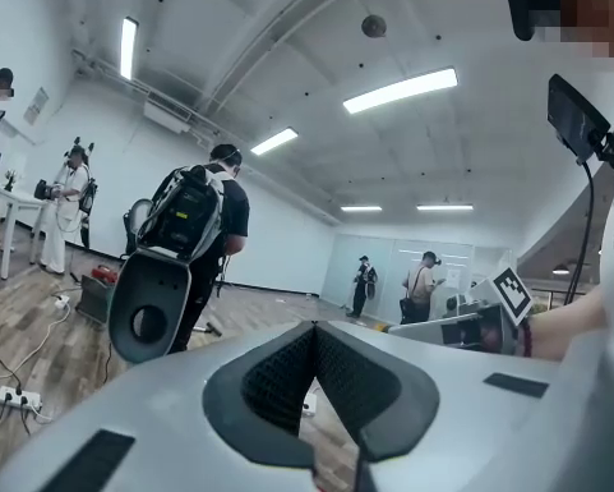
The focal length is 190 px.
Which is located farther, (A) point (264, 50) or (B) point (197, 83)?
(B) point (197, 83)

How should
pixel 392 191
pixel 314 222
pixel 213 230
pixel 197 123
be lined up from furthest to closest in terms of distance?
pixel 314 222 > pixel 392 191 > pixel 197 123 > pixel 213 230

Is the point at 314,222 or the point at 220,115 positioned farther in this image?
the point at 314,222

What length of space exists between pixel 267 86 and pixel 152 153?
101.70 inches

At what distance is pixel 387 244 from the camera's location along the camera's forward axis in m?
5.48

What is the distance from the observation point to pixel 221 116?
347.2cm

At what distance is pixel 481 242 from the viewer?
3.83 m

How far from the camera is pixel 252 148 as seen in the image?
3.32 m

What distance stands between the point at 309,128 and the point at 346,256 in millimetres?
4074

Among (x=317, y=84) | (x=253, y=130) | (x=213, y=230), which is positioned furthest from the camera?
(x=253, y=130)

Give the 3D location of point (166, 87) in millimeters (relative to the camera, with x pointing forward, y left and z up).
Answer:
(2464, 2671, 2890)

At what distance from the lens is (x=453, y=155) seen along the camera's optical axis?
121.15 inches

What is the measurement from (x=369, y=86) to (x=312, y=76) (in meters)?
0.88

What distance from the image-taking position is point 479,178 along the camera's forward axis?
335.3 cm

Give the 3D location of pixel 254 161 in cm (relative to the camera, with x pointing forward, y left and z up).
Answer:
(415.7, 122.7, 194.3)

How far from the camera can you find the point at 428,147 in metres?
3.15

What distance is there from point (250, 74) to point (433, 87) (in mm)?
2670

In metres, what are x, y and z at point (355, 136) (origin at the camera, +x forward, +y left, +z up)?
(3.461, -0.977, 2.203)

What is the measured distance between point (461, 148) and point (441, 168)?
0.77 meters

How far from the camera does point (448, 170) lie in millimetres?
3552

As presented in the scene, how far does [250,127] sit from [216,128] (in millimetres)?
973

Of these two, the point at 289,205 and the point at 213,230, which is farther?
the point at 289,205

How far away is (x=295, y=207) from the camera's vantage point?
5.73m
